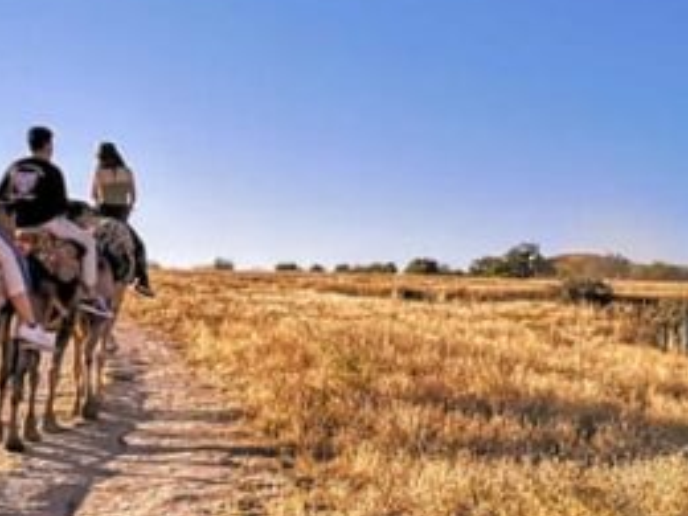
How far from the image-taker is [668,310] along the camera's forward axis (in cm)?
3179

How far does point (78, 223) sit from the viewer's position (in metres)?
14.1

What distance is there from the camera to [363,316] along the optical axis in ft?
107

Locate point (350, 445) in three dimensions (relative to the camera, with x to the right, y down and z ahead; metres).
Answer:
(0.05, 1.91, 11.47)

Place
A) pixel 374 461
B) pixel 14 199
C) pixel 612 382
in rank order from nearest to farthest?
pixel 374 461
pixel 14 199
pixel 612 382

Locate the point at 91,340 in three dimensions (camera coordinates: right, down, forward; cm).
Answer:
(-367, 118, 1597)

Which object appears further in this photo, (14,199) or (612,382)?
(612,382)

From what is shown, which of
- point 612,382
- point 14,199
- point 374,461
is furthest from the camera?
point 612,382

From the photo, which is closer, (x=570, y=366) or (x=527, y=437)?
(x=527, y=437)

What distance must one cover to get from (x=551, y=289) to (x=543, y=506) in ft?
169

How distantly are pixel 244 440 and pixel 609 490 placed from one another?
4.94 m

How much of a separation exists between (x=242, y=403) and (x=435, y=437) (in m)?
4.31

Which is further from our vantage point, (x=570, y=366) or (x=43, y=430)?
(x=570, y=366)

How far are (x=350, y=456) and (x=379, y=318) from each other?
20.6 meters

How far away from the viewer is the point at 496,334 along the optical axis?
27.5 m

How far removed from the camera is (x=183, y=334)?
2719 centimetres

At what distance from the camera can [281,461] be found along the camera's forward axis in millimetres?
11432

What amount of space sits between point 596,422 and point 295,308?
23.8 m

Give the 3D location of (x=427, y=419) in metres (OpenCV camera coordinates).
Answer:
(0.90, 1.78, 12.48)

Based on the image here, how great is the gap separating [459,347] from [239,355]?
168 inches

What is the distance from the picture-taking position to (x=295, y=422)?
12.8 m

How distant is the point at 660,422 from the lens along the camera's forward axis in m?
13.2

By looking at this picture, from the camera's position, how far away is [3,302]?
9494 millimetres
